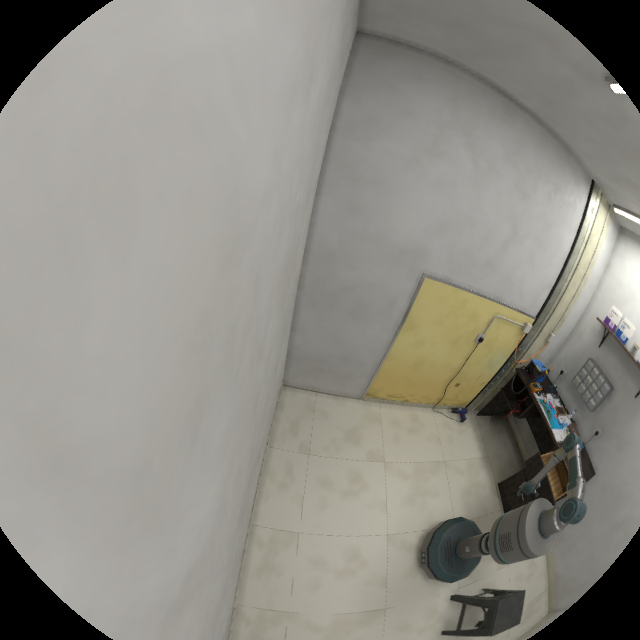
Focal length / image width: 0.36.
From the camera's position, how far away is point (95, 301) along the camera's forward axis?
0.076 meters

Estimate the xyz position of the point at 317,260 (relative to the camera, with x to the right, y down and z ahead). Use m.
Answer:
(-0.014, -0.343, 1.296)

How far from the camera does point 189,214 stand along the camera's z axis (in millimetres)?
145

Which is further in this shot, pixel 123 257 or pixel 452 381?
pixel 452 381

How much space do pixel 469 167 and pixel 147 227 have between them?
1427mm

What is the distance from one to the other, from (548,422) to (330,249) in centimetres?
216.9

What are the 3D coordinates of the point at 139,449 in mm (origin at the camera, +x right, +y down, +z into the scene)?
(-139, 100, 118)

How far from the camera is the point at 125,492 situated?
9.0 cm

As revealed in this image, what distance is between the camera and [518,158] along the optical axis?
0.746 meters

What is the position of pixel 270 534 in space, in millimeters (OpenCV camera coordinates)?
(-304, 1316, 949)

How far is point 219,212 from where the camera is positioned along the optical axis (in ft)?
0.635

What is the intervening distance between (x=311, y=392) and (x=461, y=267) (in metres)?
1.549

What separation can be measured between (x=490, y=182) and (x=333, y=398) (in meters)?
2.013

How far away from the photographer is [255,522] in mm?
995

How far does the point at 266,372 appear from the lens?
0.801 m

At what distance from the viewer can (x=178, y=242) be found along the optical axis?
143 millimetres

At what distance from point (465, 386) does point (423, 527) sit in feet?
4.344

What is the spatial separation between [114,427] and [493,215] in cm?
162.8

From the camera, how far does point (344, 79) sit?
0.685m

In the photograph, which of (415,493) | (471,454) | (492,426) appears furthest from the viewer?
(492,426)

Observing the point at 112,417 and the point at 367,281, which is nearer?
the point at 112,417

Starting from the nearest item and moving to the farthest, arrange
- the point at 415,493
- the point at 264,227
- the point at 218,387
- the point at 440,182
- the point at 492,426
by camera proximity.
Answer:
the point at 218,387 < the point at 264,227 < the point at 440,182 < the point at 415,493 < the point at 492,426

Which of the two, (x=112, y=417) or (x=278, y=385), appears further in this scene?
(x=278, y=385)
